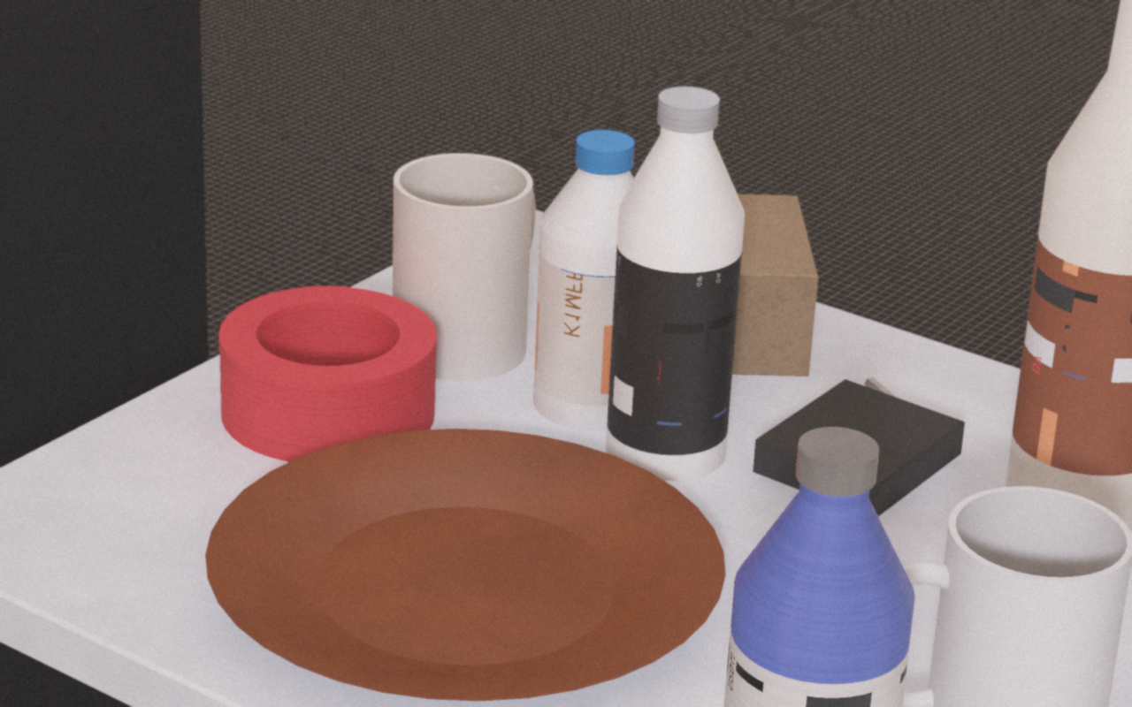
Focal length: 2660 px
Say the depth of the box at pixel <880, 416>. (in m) 1.40
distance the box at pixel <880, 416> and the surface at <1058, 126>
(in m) 2.27
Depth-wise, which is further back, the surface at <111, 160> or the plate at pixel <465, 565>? surface at <111, 160>
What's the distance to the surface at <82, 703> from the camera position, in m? 1.92
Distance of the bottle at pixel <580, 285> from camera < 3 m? yes
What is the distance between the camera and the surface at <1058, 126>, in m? 3.59
